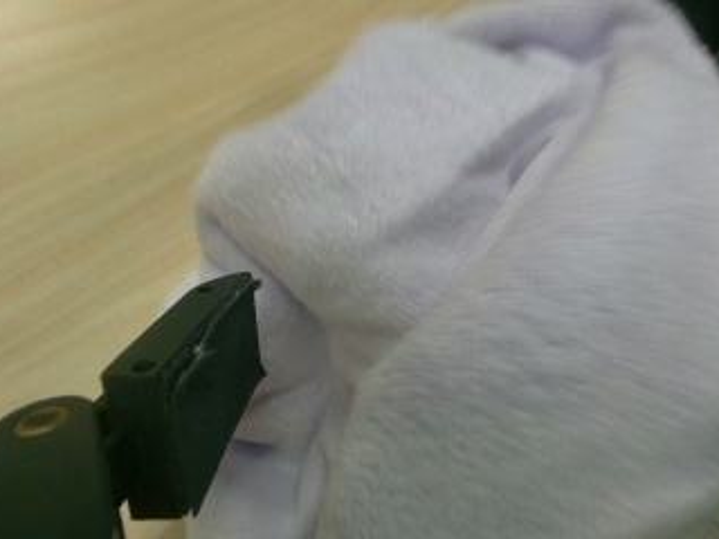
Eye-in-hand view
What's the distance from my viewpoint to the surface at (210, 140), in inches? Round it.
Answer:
~7 inches
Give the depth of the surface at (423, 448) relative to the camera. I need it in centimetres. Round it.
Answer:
~7 centimetres
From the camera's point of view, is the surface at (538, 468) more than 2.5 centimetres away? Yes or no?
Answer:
yes
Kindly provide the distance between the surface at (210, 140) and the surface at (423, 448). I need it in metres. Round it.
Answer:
~0.16 metres
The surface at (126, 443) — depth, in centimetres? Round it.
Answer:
~7 centimetres
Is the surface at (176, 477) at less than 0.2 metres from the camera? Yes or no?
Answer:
yes
